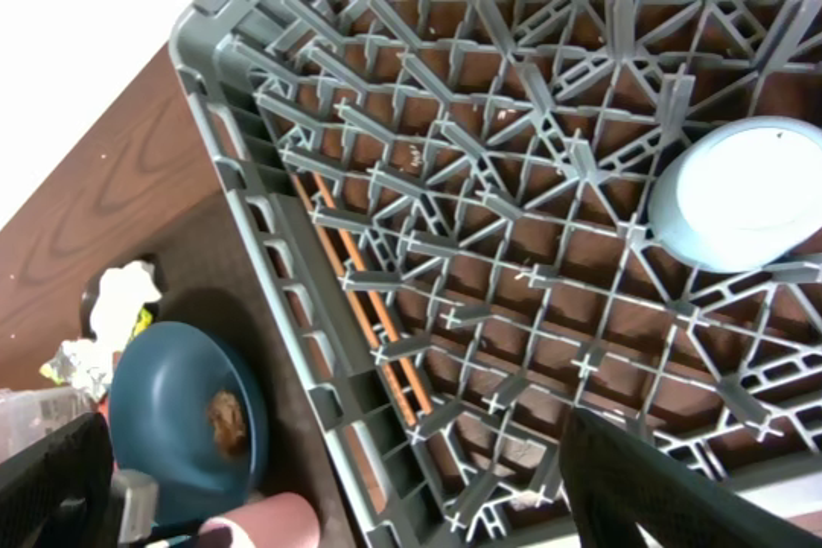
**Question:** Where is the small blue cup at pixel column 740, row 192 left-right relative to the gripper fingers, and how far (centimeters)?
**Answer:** right by 17.0

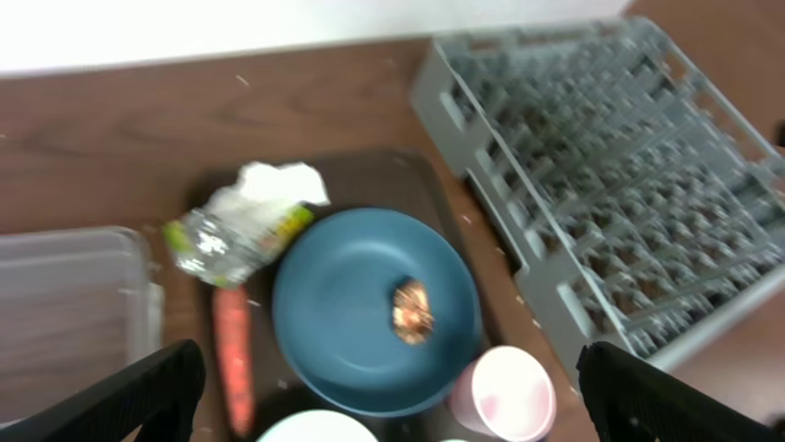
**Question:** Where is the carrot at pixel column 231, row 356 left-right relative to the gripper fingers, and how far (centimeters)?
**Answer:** left by 14.5

